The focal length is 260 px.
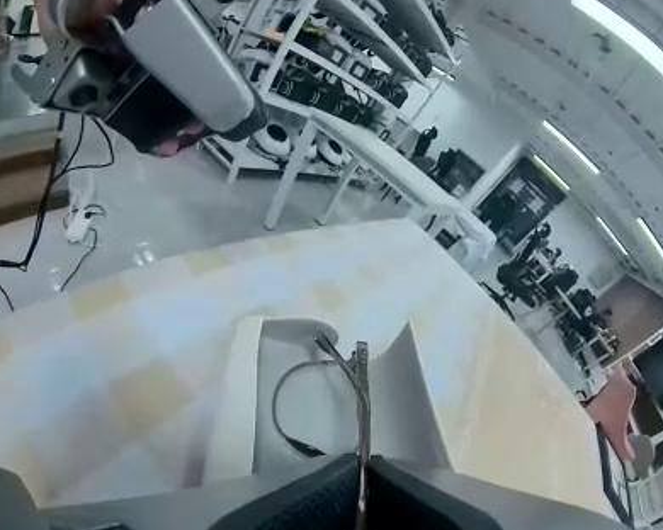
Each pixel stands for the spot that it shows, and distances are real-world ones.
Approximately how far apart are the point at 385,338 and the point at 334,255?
0.331 feet

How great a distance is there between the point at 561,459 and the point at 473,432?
0.187m

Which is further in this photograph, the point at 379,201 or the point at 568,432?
the point at 379,201

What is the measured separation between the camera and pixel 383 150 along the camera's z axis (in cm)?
135.4

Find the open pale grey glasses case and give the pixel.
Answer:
[235, 401]

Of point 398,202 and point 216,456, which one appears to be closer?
point 216,456

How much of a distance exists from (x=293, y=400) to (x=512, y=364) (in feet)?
1.069

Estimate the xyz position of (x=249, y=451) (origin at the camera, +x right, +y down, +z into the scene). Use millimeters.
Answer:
(-37, 74, 86)

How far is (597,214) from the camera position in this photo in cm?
356.6

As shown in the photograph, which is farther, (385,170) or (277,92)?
(277,92)

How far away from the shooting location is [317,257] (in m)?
0.244

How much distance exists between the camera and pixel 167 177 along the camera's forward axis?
1667mm

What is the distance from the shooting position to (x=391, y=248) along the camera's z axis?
0.345 metres

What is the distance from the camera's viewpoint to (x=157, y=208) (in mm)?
1413

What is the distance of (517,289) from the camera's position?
2392 millimetres

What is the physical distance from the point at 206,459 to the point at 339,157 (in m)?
2.717

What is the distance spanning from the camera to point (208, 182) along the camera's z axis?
1827mm

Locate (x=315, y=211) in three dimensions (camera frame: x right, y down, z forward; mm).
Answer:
(-139, -455, 2223)
